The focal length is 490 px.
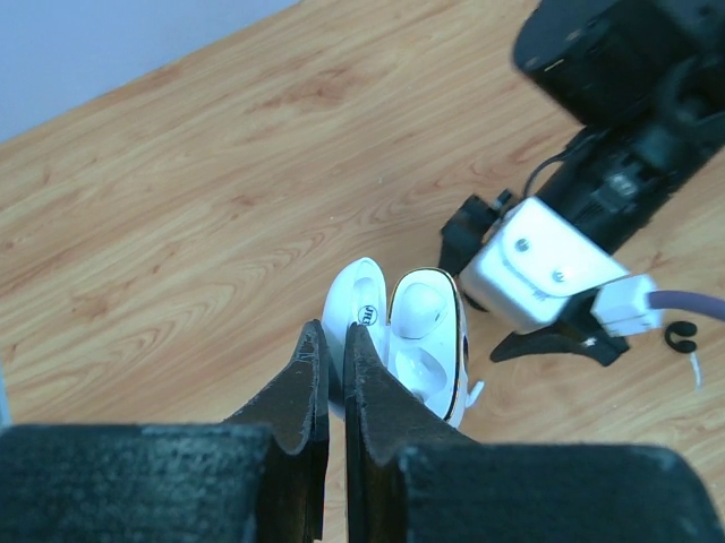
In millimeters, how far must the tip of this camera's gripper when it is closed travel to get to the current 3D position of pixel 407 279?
27

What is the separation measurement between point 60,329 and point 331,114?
36.3 cm

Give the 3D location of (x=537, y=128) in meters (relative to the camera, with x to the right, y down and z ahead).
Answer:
(0.182, -0.149, 0.517)

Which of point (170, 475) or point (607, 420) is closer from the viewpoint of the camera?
point (170, 475)

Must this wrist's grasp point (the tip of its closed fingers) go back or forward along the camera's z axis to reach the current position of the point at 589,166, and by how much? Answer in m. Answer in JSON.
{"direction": "forward", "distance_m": 0.116}

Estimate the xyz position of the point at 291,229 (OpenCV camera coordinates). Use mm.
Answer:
(-72, -43, 496)

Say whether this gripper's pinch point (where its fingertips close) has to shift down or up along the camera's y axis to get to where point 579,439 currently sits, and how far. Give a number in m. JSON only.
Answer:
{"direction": "down", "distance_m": 0.116}

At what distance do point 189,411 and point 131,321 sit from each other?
0.367 ft

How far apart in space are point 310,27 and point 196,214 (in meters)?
0.28

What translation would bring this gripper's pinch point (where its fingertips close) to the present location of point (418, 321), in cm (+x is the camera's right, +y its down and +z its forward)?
(2.4, -0.4, 0.0)

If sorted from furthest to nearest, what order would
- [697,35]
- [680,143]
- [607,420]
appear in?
[607,420] → [680,143] → [697,35]

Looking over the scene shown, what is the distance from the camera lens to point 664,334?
1.386 ft

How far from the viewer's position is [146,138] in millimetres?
562

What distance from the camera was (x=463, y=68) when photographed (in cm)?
55.8

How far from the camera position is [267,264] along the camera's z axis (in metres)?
0.48

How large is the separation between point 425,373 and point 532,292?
83 millimetres

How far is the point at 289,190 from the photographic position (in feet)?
1.69

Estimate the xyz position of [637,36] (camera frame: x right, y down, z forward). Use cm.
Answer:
(11.6, -10.0, 21.1)

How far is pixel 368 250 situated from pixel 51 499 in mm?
452

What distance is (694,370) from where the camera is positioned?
40.8 centimetres

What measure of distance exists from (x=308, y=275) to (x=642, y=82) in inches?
12.59

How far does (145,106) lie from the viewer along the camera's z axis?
581mm

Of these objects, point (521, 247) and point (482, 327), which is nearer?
point (521, 247)

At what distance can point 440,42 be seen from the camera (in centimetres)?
57.6

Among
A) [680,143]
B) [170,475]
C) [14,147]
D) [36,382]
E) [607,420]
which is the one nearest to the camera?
[170,475]

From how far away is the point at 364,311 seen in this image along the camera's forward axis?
0.15 m

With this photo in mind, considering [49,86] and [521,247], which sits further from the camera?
[49,86]
